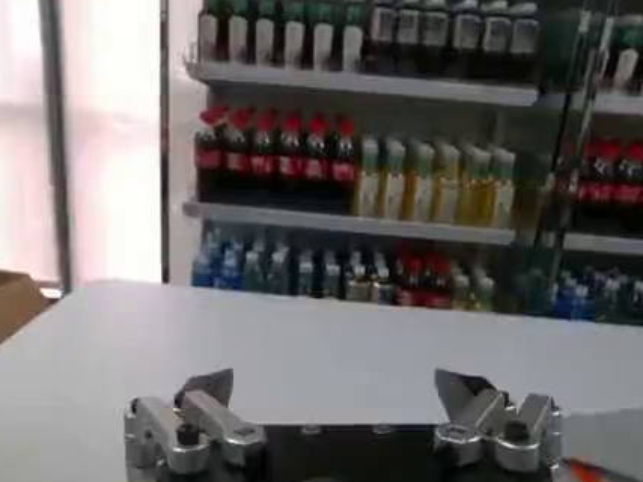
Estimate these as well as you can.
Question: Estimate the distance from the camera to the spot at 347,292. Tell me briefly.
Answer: Looks like 1.39 meters.

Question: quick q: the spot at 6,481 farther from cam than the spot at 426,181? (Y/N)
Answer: N

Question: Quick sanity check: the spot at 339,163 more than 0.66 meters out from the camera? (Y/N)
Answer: Y

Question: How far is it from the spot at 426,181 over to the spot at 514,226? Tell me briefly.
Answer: About 0.27 meters, straight-line.

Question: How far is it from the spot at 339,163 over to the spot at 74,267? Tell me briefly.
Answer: 1.35 meters

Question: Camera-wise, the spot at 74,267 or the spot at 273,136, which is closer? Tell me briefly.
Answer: The spot at 273,136 sits closer.

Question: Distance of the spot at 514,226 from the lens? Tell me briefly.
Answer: 1.35 meters from the camera.

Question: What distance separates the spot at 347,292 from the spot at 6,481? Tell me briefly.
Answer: It comes to 1.13 meters.

